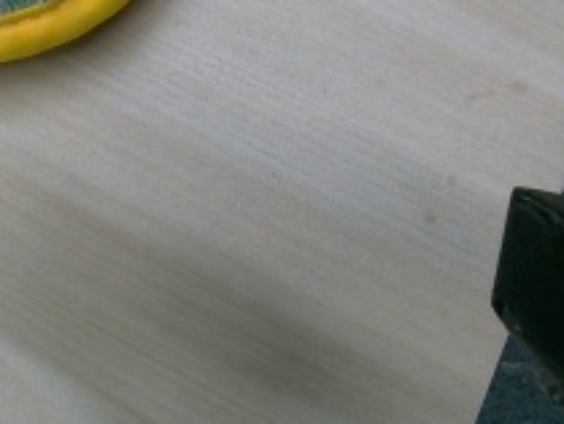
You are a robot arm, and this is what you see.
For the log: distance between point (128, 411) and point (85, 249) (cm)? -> About 4.0 cm, straight-line.
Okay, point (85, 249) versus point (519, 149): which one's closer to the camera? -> point (85, 249)
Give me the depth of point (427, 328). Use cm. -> Looks like 15.4 cm.
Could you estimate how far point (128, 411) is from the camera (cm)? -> 13.7 cm, roughly.
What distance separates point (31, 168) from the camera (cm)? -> The depth is 13.9 cm.
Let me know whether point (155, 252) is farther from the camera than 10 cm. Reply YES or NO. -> YES
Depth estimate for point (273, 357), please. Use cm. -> Approximately 14.6 cm.
